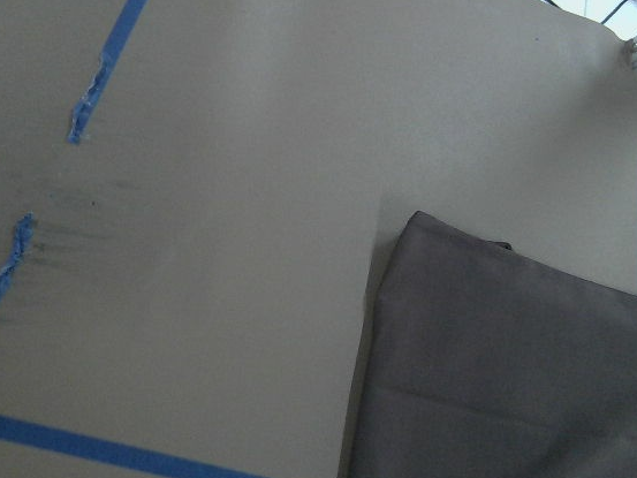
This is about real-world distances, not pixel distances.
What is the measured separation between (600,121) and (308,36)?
243 mm

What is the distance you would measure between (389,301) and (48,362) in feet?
0.60

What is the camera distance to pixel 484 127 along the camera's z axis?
1.255 feet

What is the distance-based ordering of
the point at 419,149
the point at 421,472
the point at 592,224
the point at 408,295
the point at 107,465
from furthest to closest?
the point at 592,224 → the point at 419,149 → the point at 408,295 → the point at 421,472 → the point at 107,465

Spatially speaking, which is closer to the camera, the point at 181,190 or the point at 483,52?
the point at 181,190

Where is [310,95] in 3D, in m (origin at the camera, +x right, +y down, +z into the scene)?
(-0.005, -0.094, 0.348)

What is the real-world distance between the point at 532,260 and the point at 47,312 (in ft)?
0.97

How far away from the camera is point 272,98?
33.9 cm

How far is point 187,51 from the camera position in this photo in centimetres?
33.1

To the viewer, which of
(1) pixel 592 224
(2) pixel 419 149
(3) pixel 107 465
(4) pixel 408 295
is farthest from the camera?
(1) pixel 592 224

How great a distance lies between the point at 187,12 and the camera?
0.34m

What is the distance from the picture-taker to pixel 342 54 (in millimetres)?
364

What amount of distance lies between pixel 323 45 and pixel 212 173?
0.12 metres

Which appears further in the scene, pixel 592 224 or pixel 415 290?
pixel 592 224

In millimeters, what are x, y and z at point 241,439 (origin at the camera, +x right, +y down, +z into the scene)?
(-39, 103, 278)

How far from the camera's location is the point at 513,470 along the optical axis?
1.026 ft

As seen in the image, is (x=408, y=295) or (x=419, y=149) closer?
(x=408, y=295)

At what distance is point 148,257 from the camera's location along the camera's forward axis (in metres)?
0.29

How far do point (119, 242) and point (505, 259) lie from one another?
239mm

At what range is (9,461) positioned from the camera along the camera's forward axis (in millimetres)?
248

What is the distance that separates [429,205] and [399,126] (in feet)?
0.19

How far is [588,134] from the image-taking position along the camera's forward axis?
41.1cm

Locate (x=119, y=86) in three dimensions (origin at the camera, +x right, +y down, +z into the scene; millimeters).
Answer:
(-115, -88, 312)
